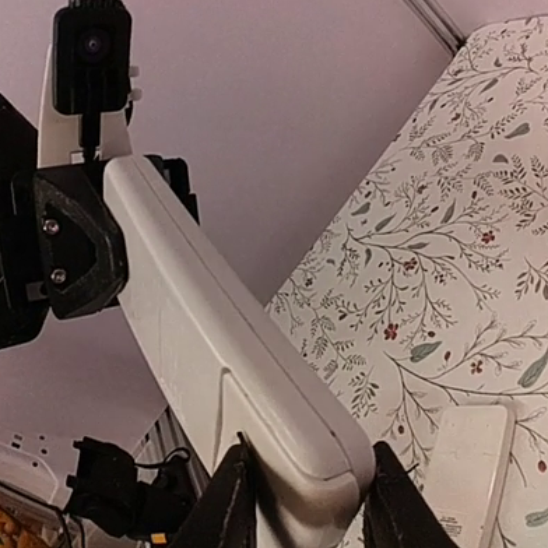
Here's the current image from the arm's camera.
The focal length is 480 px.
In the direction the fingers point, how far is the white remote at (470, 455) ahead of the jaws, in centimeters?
12.4 cm.

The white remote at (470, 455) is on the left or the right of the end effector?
Right.

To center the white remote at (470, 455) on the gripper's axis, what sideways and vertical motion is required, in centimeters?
Right by 11.2 cm, down by 17.5 cm.

